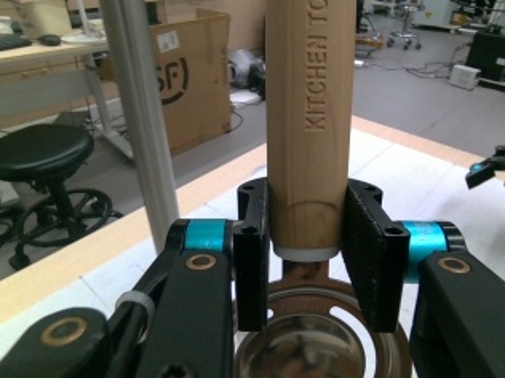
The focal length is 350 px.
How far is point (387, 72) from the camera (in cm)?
338.4
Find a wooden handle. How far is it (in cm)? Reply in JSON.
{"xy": [307, 120], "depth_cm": 9.0}
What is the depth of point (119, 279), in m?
0.419
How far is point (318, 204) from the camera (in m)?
0.095
